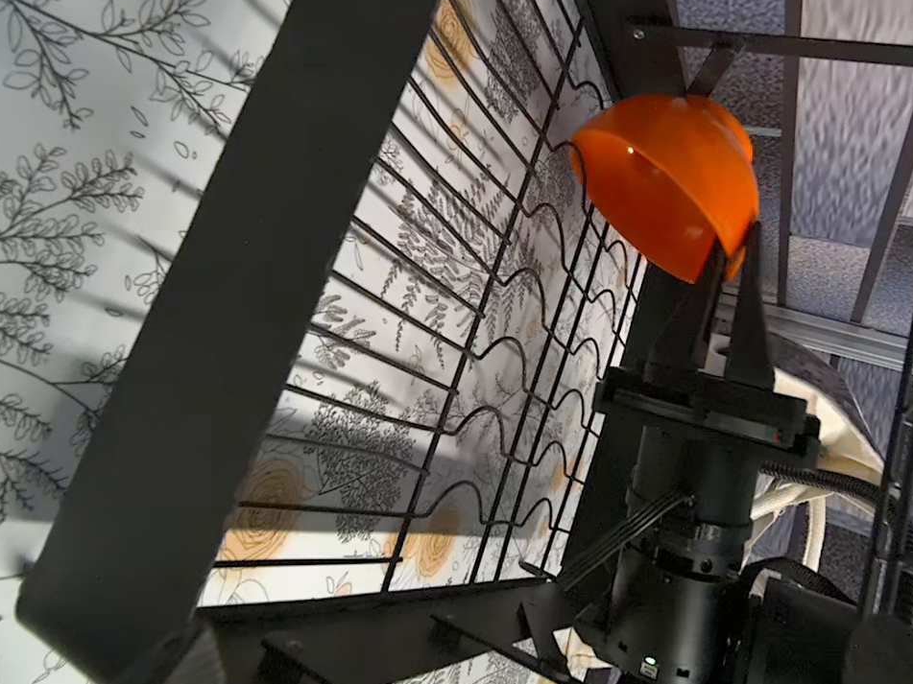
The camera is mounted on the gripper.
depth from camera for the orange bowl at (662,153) 291 mm
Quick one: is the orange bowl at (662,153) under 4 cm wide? no
